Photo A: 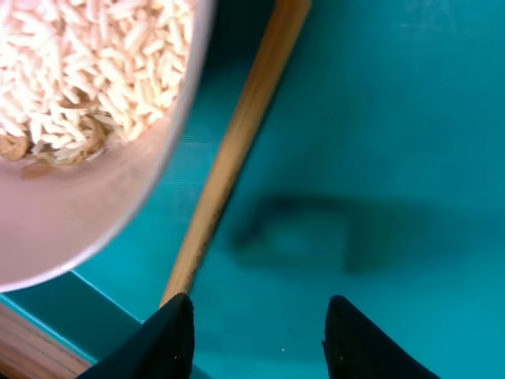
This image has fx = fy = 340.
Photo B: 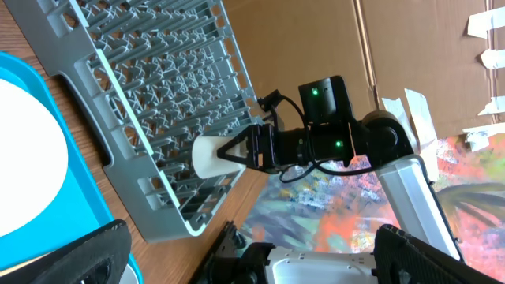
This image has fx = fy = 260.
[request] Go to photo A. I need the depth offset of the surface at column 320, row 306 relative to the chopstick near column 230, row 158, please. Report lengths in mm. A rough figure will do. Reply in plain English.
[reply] Roughly 21 mm.
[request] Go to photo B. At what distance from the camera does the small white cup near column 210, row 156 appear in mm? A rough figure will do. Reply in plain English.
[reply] Its depth is about 441 mm.
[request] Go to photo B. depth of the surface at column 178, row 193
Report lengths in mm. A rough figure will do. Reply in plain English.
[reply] The surface at column 178, row 193 sits about 523 mm away.
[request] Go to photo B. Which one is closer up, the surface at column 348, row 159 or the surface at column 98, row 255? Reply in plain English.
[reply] Pretty sure it's the surface at column 98, row 255.
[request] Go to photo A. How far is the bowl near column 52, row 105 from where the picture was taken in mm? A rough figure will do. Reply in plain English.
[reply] Close to 79 mm.
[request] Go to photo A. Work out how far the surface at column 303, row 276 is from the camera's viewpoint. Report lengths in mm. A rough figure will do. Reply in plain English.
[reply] Roughly 109 mm.
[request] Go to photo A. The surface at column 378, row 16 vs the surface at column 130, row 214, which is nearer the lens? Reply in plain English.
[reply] The surface at column 130, row 214, by the look of it.
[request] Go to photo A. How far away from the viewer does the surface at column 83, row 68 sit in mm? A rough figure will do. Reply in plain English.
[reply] It's about 73 mm away.
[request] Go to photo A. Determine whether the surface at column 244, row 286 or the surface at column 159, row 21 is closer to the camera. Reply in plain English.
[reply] I'd say the surface at column 159, row 21.
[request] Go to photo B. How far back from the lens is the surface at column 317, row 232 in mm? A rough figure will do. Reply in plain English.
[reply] About 1108 mm from the camera.
